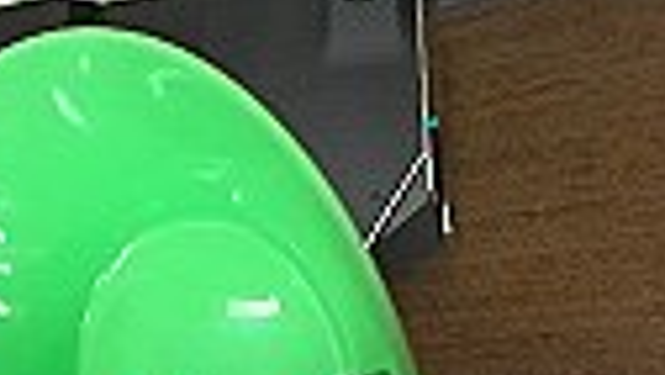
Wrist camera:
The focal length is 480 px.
Point to the glossy green plastic bowl. column 113, row 277
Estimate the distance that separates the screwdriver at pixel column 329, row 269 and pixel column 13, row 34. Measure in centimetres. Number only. Can't see any screwdriver
Could you work out the distance between pixel column 651, row 18 and pixel column 219, row 372 in centimetres? Number only. 72
depth check: pixel column 519, row 87 vs pixel column 277, row 150, which is farther pixel column 519, row 87
